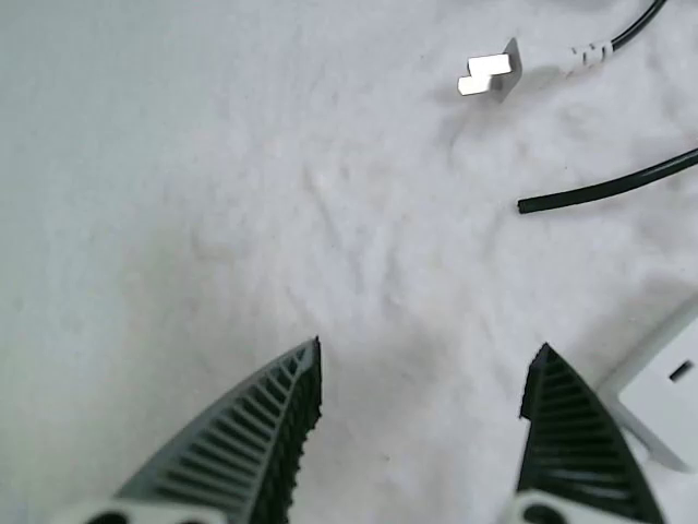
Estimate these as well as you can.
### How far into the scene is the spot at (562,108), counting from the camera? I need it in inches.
Roughly 6 in from the viewpoint.

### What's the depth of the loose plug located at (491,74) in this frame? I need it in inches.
6 in, roughly.

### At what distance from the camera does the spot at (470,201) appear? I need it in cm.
Close to 16 cm.

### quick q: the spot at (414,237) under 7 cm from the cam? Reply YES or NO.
NO.

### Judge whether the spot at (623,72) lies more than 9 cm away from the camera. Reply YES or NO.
YES.

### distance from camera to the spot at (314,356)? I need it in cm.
Roughly 12 cm.

